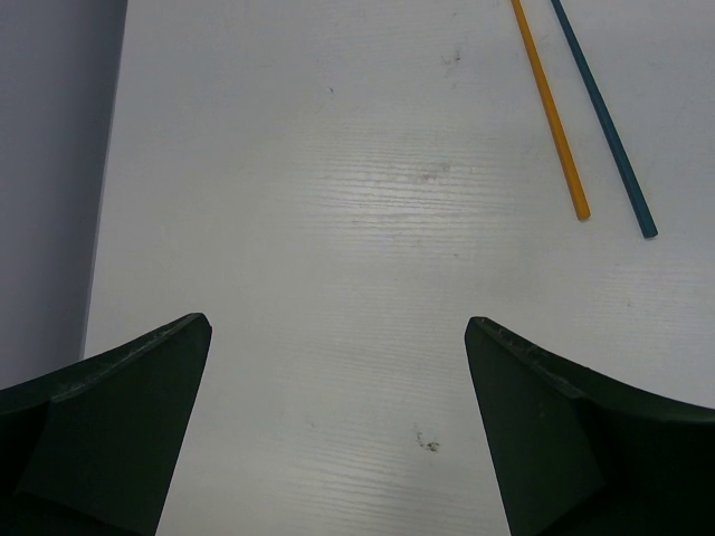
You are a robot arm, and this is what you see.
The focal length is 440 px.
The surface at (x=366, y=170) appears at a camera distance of 31.9 cm.
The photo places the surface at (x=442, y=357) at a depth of 29.4 cm.
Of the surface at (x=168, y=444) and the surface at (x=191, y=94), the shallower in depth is the surface at (x=168, y=444).
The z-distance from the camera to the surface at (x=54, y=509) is 7.5 cm.
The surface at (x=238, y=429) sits 31.9 cm from the camera.
